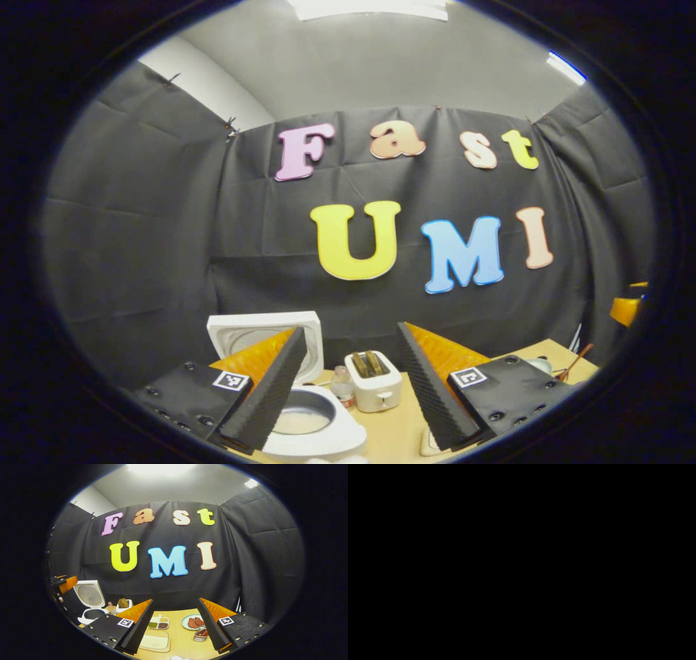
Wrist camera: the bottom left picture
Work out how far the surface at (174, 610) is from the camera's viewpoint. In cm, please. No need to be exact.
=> Approximately 79 cm.
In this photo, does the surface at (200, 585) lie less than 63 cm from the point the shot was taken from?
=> no
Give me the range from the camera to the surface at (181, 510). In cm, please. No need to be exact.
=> The depth is 86 cm.
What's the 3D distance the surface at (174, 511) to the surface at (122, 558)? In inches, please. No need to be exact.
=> ~31 in
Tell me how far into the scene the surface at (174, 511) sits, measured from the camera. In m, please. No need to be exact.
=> About 0.84 m.
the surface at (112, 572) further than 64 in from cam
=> no
